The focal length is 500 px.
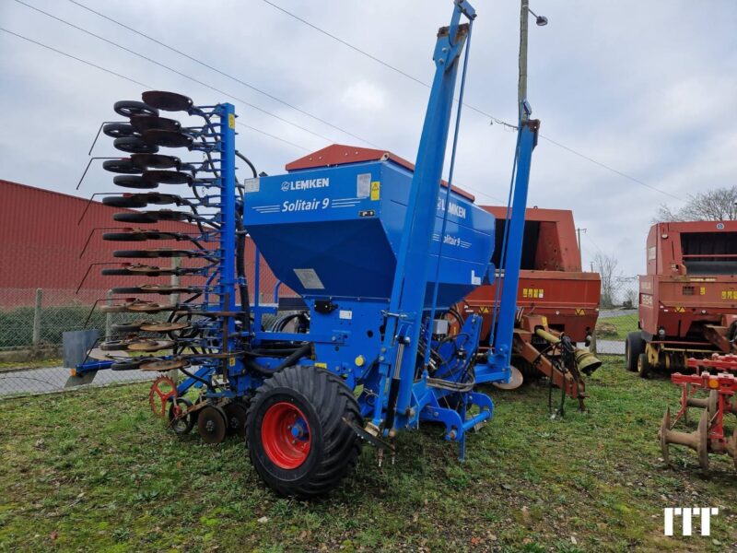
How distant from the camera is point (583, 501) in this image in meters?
3.55

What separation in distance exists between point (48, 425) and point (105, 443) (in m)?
0.97

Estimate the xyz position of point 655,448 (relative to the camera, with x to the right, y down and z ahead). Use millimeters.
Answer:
(2659, 1592, 4664)

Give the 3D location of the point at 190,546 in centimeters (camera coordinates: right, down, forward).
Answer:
(-102, 154, 287)

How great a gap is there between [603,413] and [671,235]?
14.3ft

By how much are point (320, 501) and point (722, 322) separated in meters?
7.46

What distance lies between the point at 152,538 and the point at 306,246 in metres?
2.24

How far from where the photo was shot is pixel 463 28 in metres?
3.39

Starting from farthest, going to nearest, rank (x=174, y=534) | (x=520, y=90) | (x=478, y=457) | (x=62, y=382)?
(x=520, y=90), (x=62, y=382), (x=478, y=457), (x=174, y=534)

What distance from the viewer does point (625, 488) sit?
12.4 ft

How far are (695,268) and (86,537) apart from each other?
9.95 meters

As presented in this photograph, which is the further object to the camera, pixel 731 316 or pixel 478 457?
pixel 731 316

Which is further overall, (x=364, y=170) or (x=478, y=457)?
(x=478, y=457)

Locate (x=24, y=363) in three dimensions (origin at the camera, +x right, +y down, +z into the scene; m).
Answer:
(-5.54, 1.40, 8.10)

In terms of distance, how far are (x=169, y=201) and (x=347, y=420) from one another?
2.53 metres

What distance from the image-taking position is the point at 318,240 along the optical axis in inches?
157

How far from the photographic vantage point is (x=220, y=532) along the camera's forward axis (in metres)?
3.02

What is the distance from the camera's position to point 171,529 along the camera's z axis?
3053 millimetres

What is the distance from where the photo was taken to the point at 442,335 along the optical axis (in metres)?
5.10

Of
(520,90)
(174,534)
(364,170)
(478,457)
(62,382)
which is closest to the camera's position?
(174,534)

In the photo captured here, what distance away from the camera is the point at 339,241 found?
3.86 metres

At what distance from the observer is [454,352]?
16.0 feet

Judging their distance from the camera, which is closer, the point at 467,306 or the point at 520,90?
the point at 467,306
